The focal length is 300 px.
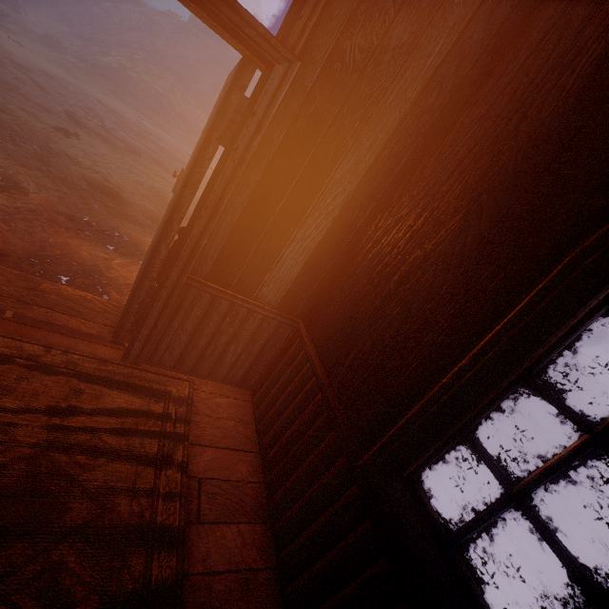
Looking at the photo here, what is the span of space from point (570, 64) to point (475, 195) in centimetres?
71

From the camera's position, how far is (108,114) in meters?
14.0

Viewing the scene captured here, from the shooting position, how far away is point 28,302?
7.25ft

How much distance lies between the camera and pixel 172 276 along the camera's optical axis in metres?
2.05

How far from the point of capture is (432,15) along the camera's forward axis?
1.74 meters

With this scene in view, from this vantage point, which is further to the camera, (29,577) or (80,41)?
(80,41)

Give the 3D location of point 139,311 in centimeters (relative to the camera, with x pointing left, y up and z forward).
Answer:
(122, -5, 224)

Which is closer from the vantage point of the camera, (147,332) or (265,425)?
(147,332)

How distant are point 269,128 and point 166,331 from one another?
1593mm

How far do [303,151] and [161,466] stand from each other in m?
2.14

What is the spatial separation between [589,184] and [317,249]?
60.1 inches

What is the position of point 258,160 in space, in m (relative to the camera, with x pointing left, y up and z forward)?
(0.29, 0.90, 1.90)

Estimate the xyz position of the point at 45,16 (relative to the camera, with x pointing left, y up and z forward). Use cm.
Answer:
(2066, 2294, 2427)

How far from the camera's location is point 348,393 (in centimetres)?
189

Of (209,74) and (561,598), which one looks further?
(209,74)

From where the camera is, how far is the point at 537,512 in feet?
3.37

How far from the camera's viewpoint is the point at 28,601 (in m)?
1.16

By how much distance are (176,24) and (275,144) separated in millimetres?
38807

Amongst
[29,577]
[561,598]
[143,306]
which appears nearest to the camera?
[29,577]

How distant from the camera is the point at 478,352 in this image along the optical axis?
1.26m

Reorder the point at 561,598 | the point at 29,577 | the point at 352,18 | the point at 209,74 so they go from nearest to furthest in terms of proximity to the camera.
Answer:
the point at 29,577 < the point at 352,18 < the point at 561,598 < the point at 209,74

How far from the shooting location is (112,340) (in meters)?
2.39

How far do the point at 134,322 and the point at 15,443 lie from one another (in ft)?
3.77
